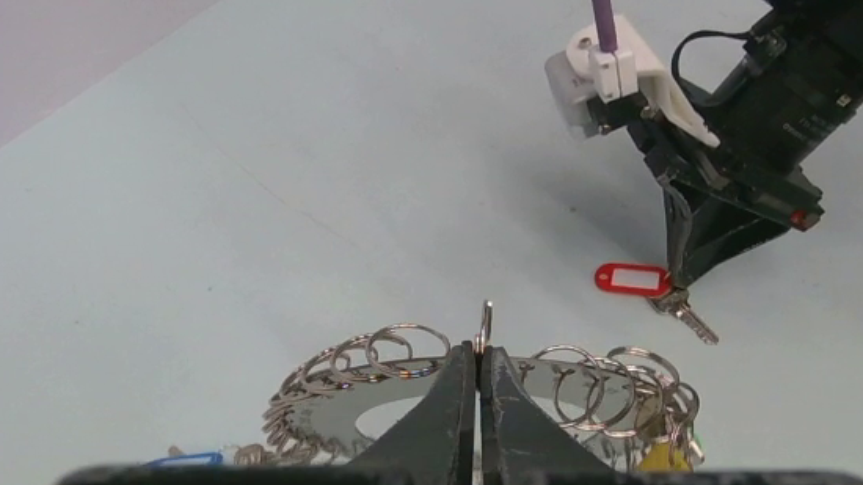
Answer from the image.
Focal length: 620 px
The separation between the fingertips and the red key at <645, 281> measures 265 millimeters.
